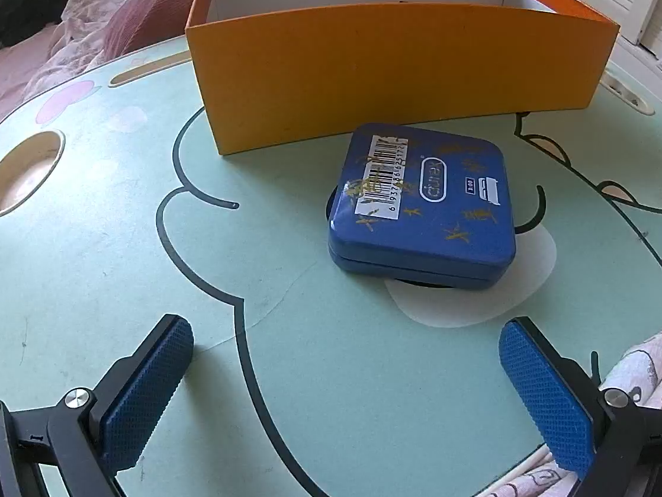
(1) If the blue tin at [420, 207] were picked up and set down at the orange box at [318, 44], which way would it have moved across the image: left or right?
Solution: left
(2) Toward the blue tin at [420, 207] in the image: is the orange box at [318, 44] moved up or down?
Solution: down
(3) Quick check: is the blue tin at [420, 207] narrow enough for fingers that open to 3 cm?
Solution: No
